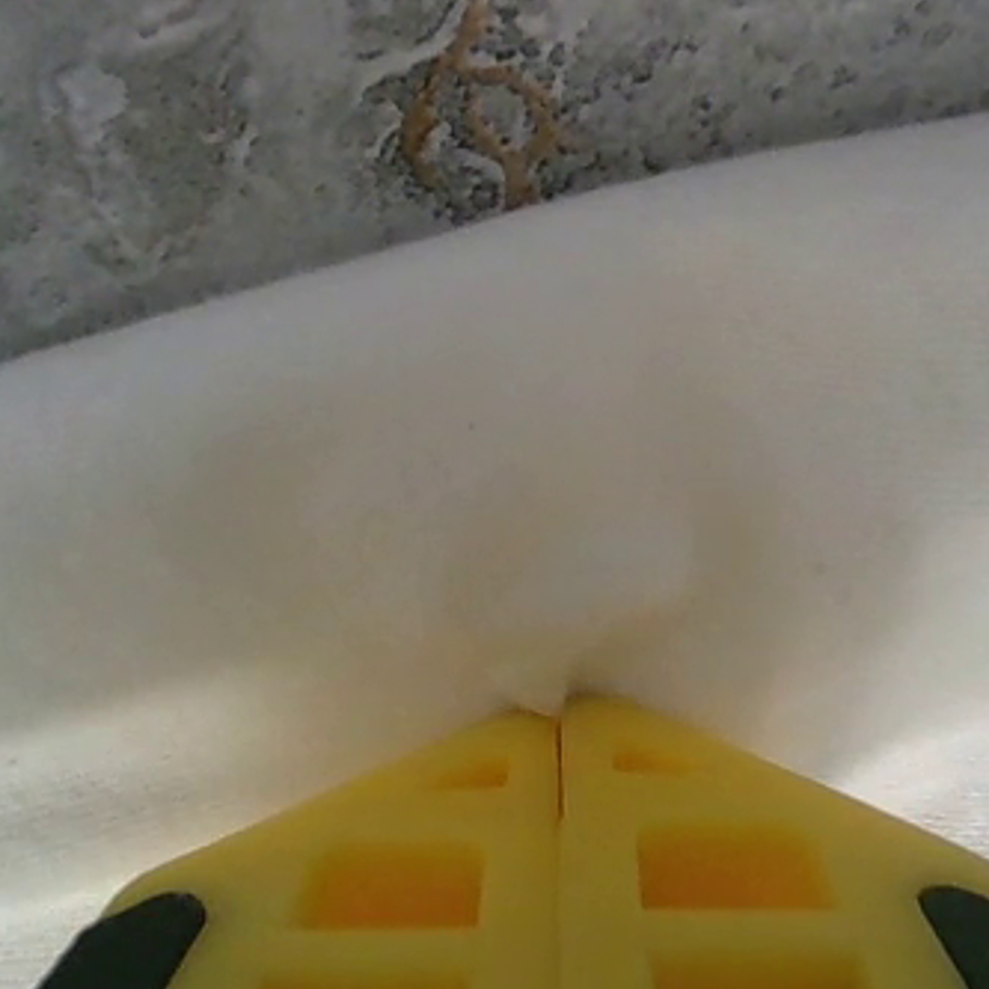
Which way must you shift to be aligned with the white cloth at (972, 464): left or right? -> Right.
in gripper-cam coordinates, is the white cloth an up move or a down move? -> Shift up.
